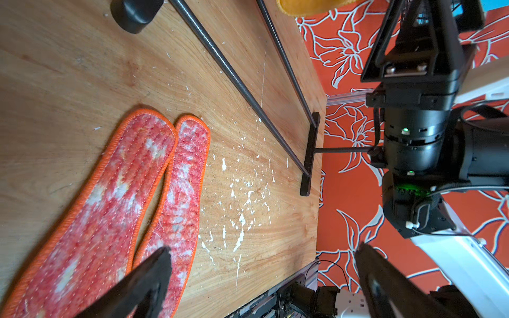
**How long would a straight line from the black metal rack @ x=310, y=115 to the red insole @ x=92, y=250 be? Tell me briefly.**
Roughly 60.4 cm.

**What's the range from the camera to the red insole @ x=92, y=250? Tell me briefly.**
Estimated at 15.4 cm.

